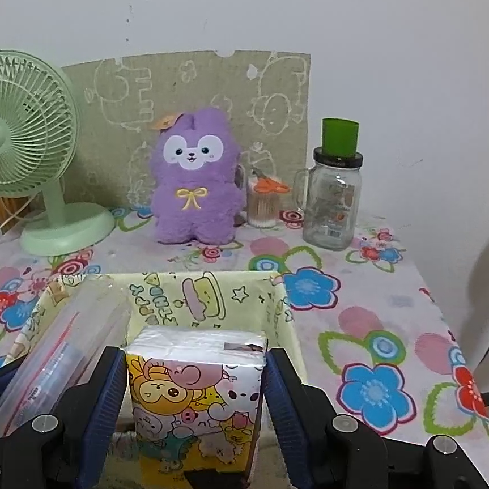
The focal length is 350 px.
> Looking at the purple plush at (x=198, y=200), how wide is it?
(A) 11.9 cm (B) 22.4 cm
A
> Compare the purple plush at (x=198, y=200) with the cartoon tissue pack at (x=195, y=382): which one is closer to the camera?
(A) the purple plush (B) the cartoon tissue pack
B
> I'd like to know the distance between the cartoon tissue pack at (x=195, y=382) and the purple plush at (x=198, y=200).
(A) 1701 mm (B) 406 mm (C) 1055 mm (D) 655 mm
B
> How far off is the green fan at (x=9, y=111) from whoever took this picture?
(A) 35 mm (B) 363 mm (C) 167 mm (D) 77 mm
B
